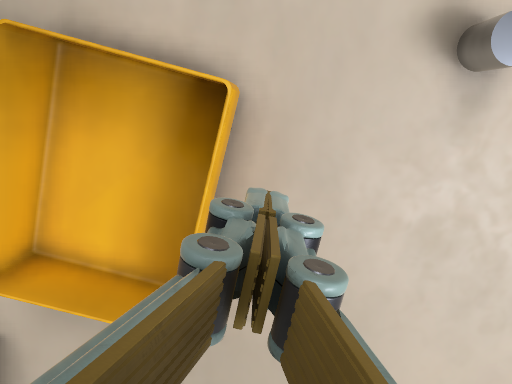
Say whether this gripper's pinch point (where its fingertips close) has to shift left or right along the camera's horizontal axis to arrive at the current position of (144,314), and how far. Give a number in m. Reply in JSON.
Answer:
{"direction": "left", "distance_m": 0.028}

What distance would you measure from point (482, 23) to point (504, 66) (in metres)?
0.054

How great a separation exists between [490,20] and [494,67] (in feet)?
0.150

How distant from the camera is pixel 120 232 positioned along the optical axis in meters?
0.473

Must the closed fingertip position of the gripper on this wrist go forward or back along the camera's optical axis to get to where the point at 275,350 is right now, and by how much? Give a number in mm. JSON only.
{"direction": "back", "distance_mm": 76}

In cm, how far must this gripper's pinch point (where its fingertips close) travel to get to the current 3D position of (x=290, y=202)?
26.5

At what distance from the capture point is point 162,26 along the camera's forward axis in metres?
0.416

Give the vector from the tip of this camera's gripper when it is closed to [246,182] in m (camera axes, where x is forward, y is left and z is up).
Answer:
(0.257, 0.015, 0.031)

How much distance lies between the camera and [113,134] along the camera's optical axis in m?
0.443

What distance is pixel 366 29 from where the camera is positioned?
1.344 feet

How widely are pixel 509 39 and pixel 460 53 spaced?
60mm

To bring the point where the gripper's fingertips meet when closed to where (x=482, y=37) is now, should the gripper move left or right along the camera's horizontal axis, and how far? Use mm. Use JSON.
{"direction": "right", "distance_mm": 222}

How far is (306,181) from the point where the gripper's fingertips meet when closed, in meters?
0.263

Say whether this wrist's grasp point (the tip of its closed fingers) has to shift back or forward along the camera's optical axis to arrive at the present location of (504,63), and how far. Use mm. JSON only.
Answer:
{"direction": "forward", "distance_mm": 154}

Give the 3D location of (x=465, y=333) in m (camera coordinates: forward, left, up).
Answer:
(0.497, -0.285, -0.193)

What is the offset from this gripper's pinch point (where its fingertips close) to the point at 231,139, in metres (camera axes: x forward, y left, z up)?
(0.245, 0.033, 0.083)

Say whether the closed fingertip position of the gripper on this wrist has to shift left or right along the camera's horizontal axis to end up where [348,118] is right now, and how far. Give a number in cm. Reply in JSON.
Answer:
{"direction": "right", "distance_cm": 10.7}

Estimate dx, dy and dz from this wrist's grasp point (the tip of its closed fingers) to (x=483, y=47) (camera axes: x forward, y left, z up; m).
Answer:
(0.163, -0.223, 0.163)

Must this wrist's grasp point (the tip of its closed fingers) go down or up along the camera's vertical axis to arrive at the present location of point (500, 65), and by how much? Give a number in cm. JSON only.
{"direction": "up", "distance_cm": 14.4}

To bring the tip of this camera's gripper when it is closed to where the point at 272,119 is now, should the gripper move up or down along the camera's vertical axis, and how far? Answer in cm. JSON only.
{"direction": "up", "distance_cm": 10.6}
